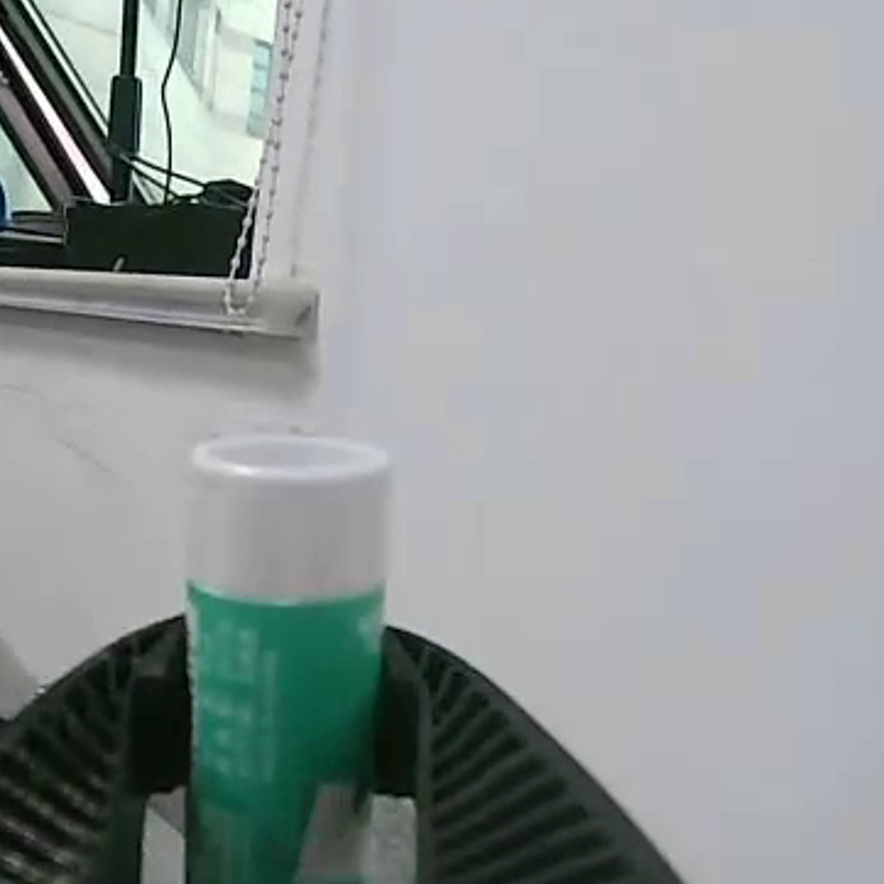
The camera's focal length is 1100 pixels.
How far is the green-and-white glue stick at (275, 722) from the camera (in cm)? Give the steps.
Actual span ≈ 1.9 cm
Edges: (195, 720), (373, 726)
Apparent span = √((373 - 195)² + (726 - 720)²) = 178 px
Distance = focal length · actual span / apparent span = 1100 · 1.9 / 178 = 11.7 cm
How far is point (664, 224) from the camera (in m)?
0.511
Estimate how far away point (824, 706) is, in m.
0.447
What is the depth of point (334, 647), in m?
0.116
